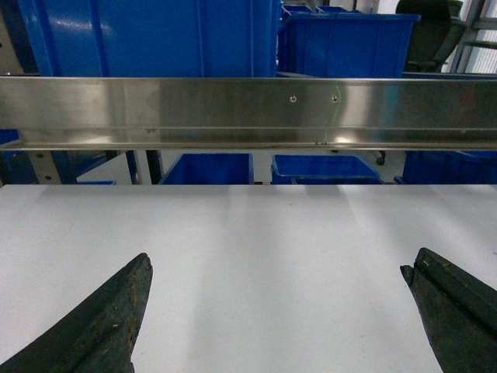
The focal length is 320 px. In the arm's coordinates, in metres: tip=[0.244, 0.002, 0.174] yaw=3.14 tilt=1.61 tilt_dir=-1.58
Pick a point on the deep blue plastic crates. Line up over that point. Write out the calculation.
Deep blue plastic crates: at (156, 35)
Going straight down, the gripper lands: below the picture
Offset right in the picture ≈ -0.130 m
Offset up in the picture ≈ 0.366 m
Picture right, in the arm's axes = (cos(yaw), sin(yaw)) = (cos(3.14), sin(3.14)) = (-1.000, 0.002)
Picture up, in the arm's axes = (-sin(yaw), cos(yaw)) = (-0.002, -1.000)
Move = offset right * picture right + offset up * picture up = -0.130 * (-1.000, 0.002) + 0.366 * (-0.002, -1.000) = (0.129, -0.366) m
New position = tip + move = (0.244, 0.002) + (0.129, -0.366) = (0.373, -0.364) m
Length of the move = sqrt(0.129^2 + (-0.366)^2) = 0.388 m
Already lined up (within 0.02 m)? 0.388 >= 0.02, so no
